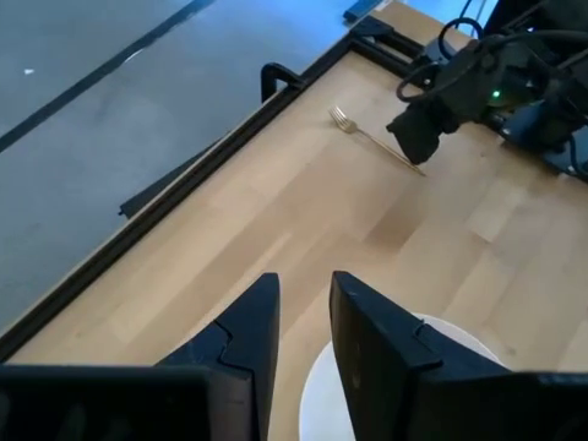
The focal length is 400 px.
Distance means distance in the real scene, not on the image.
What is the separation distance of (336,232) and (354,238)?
28mm

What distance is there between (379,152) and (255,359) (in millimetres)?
632

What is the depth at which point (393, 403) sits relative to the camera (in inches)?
2.59

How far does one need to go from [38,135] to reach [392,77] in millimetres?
1483

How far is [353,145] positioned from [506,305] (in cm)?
32.6

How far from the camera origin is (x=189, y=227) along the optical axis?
1.906 feet

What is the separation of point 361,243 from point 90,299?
0.390 m

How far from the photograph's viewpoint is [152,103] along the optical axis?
167.3 cm

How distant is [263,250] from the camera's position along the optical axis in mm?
570

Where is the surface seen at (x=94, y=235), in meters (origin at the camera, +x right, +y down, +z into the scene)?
(-0.723, 0.055, 1.387)

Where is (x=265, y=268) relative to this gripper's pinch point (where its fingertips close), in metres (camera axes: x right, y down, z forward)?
(-0.044, 0.048, 0.448)

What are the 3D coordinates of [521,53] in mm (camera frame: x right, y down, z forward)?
(229, -169, 416)

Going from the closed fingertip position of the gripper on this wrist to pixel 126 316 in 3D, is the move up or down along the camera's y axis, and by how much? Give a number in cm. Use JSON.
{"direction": "down", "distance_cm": 10.9}

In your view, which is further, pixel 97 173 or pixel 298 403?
pixel 97 173

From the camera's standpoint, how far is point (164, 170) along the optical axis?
5.004ft

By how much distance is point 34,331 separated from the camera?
496 mm

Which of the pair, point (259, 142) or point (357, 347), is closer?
point (357, 347)

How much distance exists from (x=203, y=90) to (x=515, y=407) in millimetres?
1835

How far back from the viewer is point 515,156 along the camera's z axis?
2.205 ft

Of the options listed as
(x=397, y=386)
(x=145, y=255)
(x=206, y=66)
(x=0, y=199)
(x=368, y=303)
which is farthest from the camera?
(x=206, y=66)

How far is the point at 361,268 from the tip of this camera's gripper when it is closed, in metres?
0.468

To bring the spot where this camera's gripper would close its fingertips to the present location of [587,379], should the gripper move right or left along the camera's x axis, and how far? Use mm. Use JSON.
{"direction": "right", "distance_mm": 24}

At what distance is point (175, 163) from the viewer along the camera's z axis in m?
1.546

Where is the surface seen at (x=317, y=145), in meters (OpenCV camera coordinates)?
(0.038, -0.124, 0.662)

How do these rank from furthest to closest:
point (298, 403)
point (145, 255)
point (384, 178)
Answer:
point (384, 178)
point (145, 255)
point (298, 403)

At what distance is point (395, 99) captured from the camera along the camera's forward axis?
0.719 m

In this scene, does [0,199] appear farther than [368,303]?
Yes
